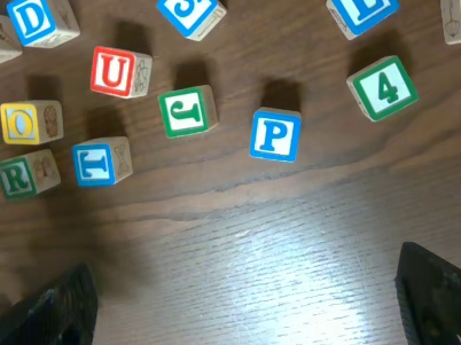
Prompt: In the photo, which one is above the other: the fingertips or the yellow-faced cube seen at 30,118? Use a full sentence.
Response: In the photo, the yellow-faced cube seen at 30,118 is above the fingertips.

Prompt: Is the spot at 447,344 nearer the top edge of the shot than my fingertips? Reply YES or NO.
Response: NO.

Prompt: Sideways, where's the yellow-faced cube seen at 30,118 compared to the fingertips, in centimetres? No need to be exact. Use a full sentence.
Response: Lining my fingers up with the yellow-faced cube seen at 30,118 takes a sideways move of 15 cm left.

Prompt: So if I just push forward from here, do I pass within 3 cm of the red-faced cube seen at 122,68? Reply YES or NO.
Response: NO

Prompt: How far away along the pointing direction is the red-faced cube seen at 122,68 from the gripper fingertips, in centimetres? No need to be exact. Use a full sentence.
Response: To be level with the red-faced cube seen at 122,68, the gripper must still advance 18 cm.

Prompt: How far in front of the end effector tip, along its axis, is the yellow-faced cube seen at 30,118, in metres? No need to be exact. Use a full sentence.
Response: Counting only the direction the gripper points, the yellow-faced cube seen at 30,118 is ahead of the jaw tips by 0.18 m.

